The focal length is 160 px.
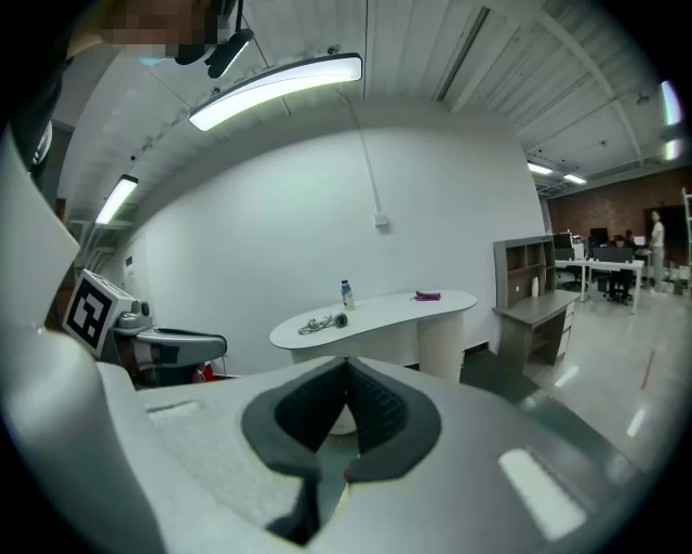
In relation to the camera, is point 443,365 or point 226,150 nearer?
point 443,365

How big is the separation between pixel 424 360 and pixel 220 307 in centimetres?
172.4

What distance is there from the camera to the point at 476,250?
1188mm

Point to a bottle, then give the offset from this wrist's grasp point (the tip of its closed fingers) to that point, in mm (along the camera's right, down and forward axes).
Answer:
(347, 294), offset (11, 72, 905)

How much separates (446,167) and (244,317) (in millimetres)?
2201

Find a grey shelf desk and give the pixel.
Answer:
(531, 285)

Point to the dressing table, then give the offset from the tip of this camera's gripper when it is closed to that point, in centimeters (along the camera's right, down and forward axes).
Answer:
(378, 313), offset (18.4, 16.1, 77.7)

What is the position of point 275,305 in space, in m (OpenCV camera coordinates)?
(-0.589, 0.253, 1.263)

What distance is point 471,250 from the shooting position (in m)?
1.19

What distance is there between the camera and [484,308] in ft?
4.03

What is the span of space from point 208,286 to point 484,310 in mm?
2595

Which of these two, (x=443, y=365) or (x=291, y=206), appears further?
(x=291, y=206)

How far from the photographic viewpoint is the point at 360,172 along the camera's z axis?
3.843ft

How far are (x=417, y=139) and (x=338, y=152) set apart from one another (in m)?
0.72

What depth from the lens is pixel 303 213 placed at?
1206mm

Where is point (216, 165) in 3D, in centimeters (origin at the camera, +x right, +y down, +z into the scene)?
(-129.4, -109.2, 118.1)

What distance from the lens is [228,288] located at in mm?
1266

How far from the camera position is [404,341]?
1.26m

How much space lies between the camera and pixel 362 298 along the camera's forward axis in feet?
4.07
